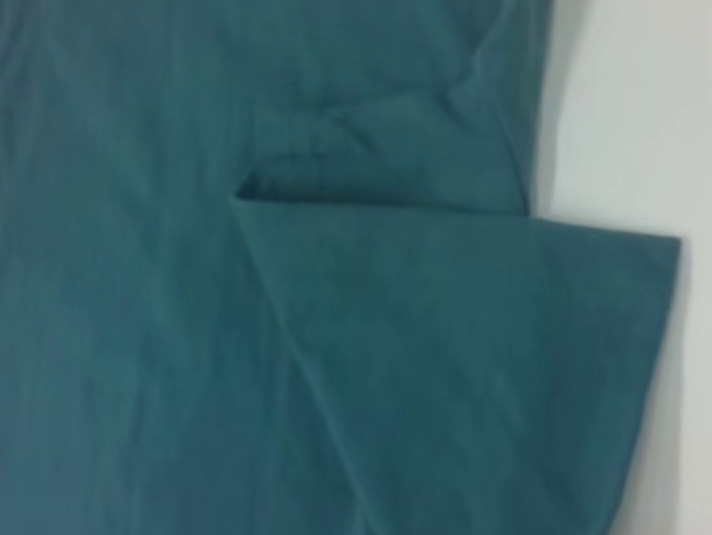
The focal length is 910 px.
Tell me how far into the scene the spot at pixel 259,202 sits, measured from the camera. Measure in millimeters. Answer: 304 millimeters.
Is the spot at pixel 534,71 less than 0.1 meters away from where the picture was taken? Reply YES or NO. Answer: NO.
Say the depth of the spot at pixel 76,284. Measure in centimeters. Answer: 33.5 centimeters.
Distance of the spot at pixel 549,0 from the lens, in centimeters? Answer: 28.1 centimeters.
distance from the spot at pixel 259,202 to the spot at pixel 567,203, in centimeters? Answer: 10.3 centimeters.
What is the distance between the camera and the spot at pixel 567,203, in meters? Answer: 0.255 meters.
